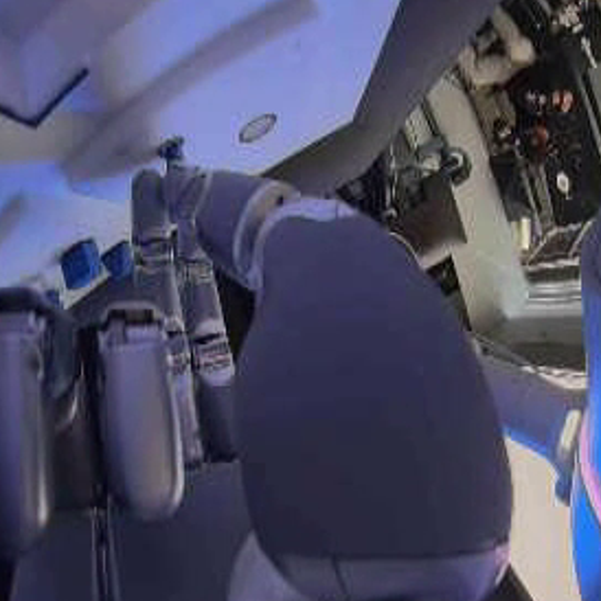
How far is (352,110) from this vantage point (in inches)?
8.64

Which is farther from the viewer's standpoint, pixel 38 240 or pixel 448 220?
pixel 448 220

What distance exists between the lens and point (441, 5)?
0.128m

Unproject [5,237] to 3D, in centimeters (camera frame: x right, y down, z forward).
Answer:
(-12.9, -2.1, 8.7)

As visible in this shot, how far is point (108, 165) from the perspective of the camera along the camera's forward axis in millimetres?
101

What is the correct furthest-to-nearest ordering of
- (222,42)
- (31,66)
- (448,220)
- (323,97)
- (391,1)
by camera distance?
(448,220) > (323,97) > (391,1) > (222,42) > (31,66)

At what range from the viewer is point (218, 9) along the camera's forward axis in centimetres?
6.9

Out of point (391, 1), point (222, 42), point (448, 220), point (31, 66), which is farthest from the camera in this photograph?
point (448, 220)

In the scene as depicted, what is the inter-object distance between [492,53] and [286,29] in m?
2.769

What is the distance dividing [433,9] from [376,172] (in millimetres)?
536

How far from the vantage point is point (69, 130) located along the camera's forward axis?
0.234 ft

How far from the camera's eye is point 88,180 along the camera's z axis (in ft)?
0.329

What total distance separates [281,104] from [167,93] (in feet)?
0.241

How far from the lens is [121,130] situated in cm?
8.8

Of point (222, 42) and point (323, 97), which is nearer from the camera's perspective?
point (222, 42)

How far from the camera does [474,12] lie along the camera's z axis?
15.0 centimetres

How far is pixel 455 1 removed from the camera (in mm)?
129

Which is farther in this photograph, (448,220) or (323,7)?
(448,220)

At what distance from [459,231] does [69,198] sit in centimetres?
164.8

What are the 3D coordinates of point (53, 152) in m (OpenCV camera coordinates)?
(-0.085, -0.041, 0.074)

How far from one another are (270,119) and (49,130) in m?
0.112

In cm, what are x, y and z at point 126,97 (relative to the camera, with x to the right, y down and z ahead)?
(-5.6, -5.4, 7.7)

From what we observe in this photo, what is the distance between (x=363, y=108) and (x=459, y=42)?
0.321 feet
